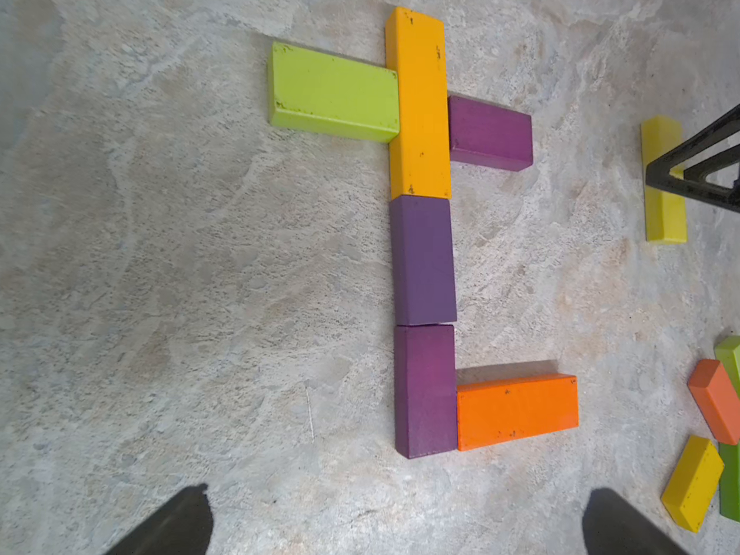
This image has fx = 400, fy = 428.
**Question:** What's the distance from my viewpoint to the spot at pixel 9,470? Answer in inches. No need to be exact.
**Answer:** 6

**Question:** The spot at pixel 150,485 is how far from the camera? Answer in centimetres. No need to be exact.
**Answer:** 16

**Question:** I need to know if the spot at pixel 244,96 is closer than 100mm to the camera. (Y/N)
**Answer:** N

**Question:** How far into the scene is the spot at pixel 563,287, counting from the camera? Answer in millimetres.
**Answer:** 245

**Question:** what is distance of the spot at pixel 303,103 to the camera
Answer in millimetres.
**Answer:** 174

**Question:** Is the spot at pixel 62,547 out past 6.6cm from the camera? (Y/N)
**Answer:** Y

